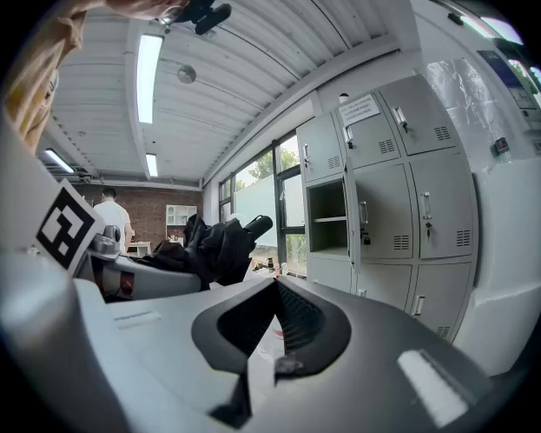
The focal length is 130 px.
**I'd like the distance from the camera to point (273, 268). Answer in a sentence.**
I'd estimate 1944 mm.

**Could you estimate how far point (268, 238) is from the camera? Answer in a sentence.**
The depth is 2159 mm.

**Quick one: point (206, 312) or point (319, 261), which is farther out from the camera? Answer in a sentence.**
Point (319, 261), it's more distant.

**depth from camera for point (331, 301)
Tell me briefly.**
Somewhere near 65 mm.

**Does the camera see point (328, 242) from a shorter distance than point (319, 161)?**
No.

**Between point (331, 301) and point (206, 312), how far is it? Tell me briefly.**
About 68 mm, straight-line.

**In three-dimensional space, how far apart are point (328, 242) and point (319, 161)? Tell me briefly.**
Roughly 598 mm.

